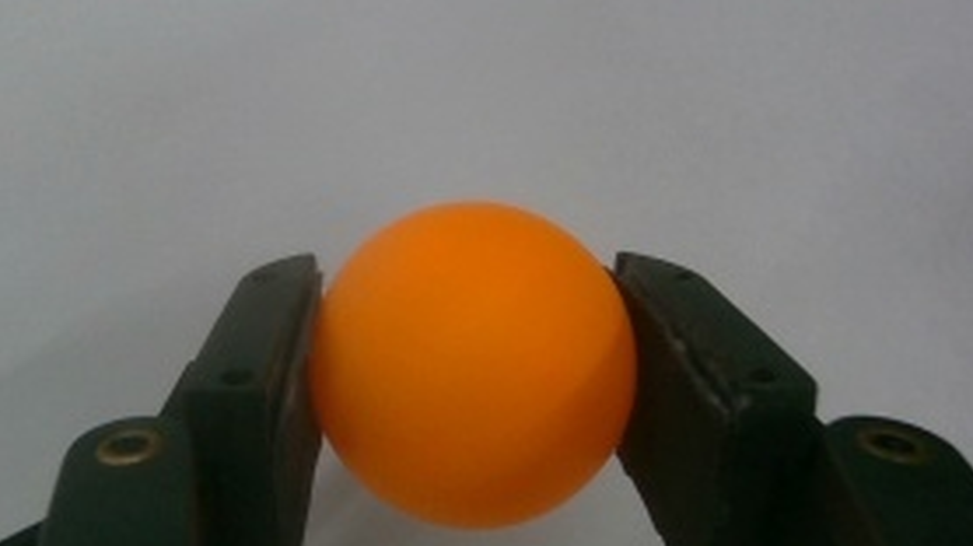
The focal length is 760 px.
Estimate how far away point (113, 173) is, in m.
0.161
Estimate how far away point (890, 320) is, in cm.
18.2
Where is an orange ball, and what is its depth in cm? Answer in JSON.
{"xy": [470, 358], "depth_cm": 7.6}
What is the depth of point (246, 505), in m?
0.072
